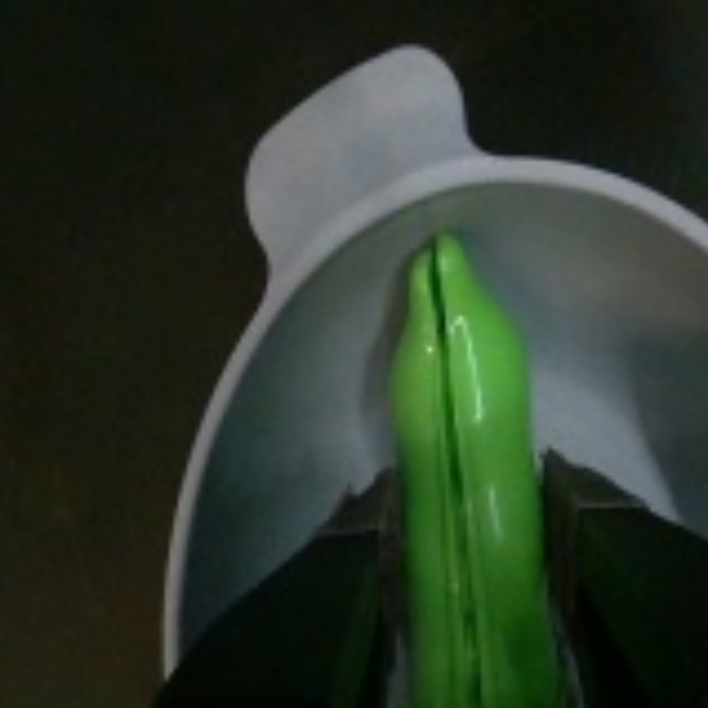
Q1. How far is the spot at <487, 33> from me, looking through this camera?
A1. ~166 mm

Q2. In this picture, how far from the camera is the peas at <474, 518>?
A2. ~121 mm

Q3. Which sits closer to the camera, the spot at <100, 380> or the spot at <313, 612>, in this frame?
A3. the spot at <313, 612>

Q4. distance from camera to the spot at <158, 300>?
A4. ~178 mm

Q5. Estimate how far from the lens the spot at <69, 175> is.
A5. ~187 mm

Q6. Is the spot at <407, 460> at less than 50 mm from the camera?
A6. no

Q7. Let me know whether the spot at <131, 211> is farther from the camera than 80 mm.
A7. yes

